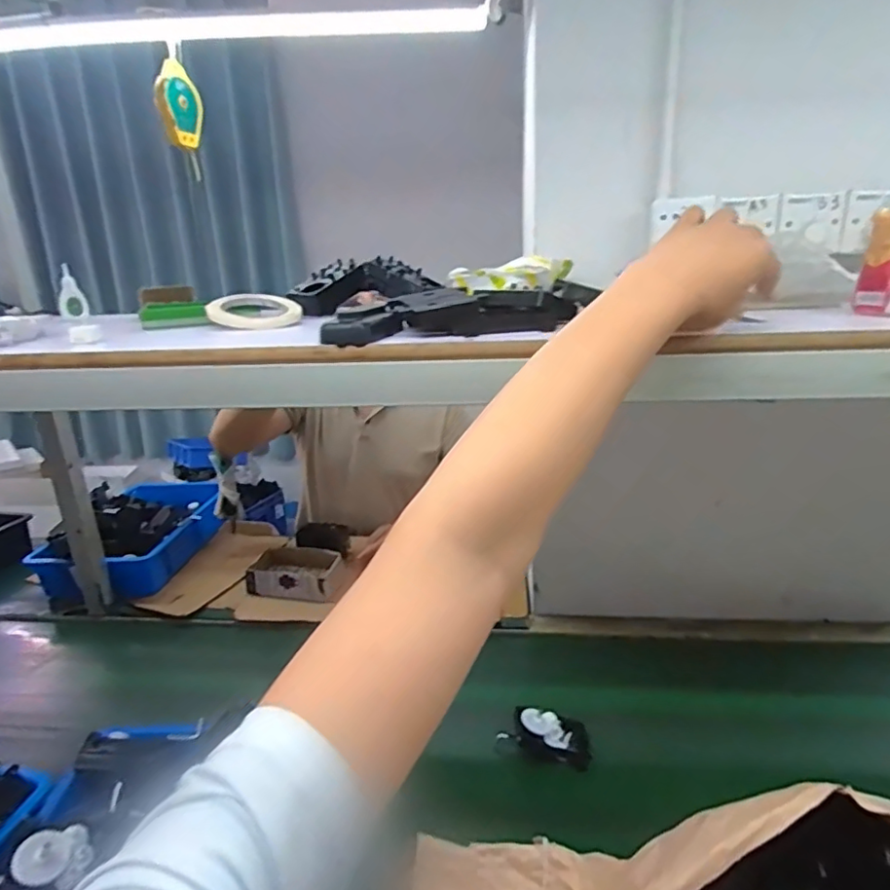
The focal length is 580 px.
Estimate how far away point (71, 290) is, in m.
0.860
